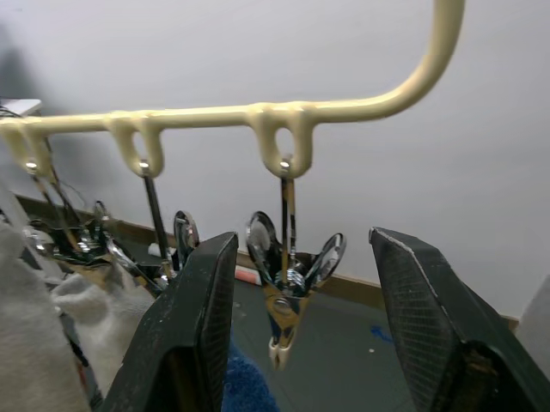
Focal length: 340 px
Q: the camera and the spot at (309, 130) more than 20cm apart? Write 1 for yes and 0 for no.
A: 0
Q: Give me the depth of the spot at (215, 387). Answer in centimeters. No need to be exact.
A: 7
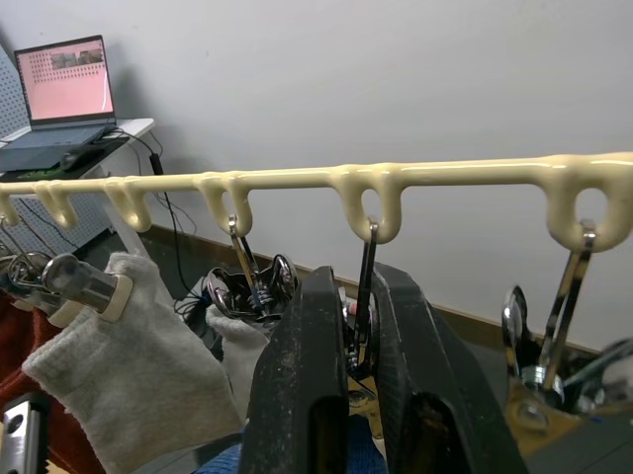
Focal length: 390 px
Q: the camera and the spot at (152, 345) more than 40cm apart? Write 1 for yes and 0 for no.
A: 0
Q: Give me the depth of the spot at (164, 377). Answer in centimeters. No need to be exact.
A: 22
